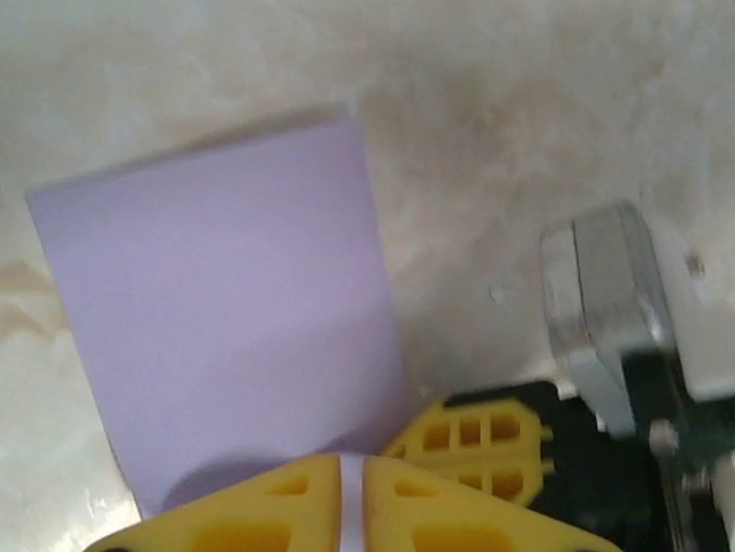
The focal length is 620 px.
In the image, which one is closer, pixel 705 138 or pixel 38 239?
pixel 38 239

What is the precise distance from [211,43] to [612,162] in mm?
209

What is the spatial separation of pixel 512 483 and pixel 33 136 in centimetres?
15.9

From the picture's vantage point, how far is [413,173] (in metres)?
0.222

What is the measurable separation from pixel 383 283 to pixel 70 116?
0.112 m

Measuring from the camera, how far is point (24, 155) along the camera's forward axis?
144 mm

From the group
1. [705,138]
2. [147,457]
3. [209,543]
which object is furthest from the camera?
[705,138]

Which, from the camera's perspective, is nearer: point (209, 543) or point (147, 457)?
point (209, 543)

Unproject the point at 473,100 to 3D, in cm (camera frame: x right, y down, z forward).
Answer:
(4.1, -6.7, 23.8)

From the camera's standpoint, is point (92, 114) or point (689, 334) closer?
point (689, 334)

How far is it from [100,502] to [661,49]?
328 mm

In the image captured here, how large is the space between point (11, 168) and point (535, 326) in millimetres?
208

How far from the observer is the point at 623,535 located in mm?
164

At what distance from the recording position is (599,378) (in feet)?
0.434

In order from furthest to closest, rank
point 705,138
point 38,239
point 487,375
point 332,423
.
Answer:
point 705,138, point 487,375, point 332,423, point 38,239

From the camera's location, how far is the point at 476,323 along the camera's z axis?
24.8 centimetres

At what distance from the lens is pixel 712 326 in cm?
12.8

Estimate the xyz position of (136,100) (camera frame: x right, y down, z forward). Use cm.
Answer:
(-6.0, -4.6, 15.9)

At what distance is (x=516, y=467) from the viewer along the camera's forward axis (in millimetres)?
182

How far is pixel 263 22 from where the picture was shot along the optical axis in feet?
0.592

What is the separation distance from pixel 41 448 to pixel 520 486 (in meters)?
0.130

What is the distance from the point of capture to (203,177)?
17.2 centimetres

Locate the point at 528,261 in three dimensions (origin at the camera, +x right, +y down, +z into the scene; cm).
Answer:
(6.8, -0.6, 26.6)
